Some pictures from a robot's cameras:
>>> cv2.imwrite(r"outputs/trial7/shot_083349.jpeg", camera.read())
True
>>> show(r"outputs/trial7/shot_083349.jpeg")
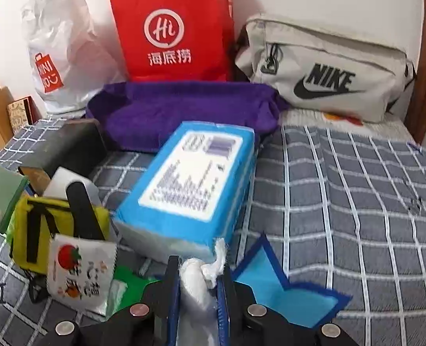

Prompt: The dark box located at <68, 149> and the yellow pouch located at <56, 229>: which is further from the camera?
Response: The dark box.

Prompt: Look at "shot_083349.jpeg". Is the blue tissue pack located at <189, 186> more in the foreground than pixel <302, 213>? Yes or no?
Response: Yes.

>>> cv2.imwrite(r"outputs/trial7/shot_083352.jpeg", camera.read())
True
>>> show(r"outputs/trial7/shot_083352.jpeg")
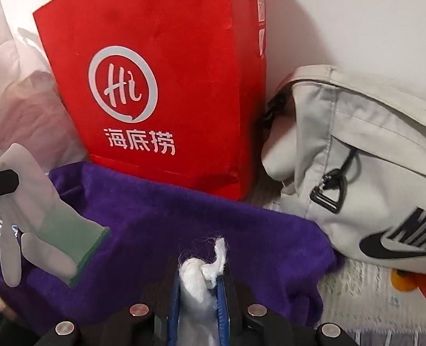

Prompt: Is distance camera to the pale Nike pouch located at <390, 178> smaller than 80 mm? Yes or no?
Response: No.

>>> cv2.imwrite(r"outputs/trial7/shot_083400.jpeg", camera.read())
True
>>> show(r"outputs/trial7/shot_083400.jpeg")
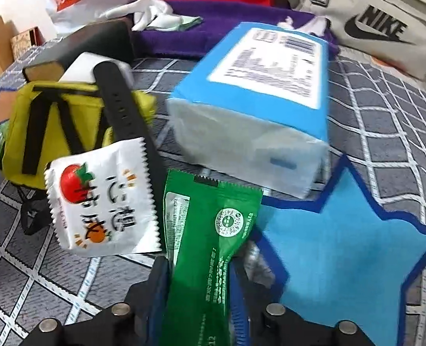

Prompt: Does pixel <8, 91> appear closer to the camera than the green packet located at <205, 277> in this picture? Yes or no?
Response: No.

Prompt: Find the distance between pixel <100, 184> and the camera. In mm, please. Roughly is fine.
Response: 121 mm.

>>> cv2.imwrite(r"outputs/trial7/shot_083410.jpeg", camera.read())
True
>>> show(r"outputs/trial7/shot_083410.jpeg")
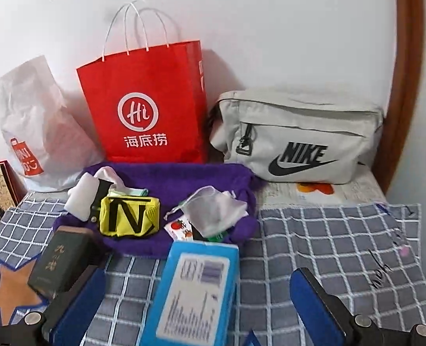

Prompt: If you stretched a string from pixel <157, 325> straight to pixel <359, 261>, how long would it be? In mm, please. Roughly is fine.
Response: 319 mm.

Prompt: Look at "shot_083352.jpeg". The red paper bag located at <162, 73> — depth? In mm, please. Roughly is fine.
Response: 193 mm.

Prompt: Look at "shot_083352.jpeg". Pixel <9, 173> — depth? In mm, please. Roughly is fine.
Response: 143 mm.

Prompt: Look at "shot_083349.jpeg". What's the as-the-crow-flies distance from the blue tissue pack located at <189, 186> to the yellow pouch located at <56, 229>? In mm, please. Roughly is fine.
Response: 134 mm.

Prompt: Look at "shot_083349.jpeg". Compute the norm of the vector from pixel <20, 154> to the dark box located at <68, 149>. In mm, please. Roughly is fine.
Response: 266 mm.

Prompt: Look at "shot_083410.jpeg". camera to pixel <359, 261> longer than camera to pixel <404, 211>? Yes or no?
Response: No.

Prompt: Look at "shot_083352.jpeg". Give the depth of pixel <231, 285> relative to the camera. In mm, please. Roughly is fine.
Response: 92 mm.

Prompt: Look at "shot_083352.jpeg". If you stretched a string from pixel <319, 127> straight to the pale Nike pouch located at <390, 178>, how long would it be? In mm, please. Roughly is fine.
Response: 77 mm.

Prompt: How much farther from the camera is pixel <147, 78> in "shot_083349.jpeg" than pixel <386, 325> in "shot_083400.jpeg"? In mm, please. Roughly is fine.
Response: 416 mm.

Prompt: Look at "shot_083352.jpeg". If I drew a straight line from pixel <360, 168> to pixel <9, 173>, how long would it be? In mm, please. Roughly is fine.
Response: 290 mm.

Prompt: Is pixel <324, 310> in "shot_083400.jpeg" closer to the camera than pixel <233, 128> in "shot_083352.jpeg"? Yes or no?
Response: Yes.

